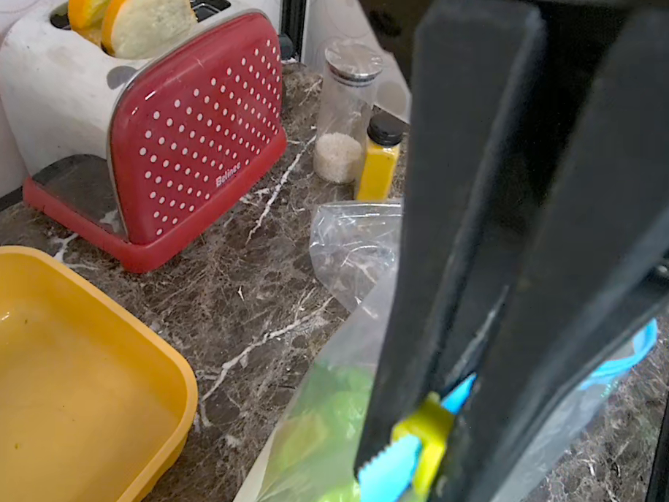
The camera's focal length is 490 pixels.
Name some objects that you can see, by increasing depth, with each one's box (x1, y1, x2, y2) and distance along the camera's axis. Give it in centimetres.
1. glass salt shaker: [314, 39, 384, 183]; 55.5 cm
2. yellow bottle: [355, 110, 405, 201]; 57.0 cm

